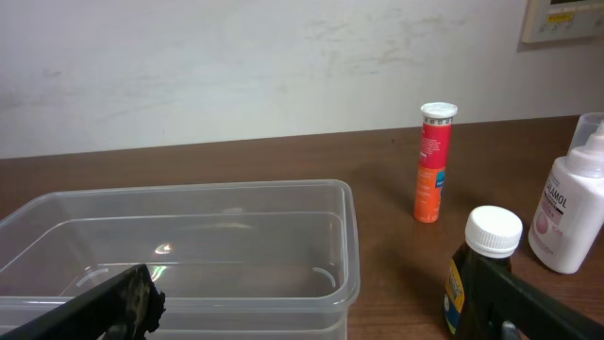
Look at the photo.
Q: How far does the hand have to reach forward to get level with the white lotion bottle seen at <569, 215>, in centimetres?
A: Around 14.6 cm.
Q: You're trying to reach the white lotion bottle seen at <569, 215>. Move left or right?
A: Right.
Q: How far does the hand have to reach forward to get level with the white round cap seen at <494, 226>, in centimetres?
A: Around 8.7 cm.
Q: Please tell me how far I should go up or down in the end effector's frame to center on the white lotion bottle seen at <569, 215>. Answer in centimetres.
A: 7.1 cm down.
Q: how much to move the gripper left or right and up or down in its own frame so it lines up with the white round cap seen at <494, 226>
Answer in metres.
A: 0.121 m to the right, 0.040 m down.
